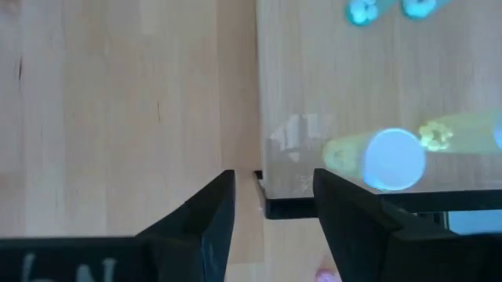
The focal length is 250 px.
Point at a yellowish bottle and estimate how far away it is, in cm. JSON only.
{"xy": [392, 160], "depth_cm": 10.6}
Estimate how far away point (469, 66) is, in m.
0.172
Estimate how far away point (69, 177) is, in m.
0.307
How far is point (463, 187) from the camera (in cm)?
16.8
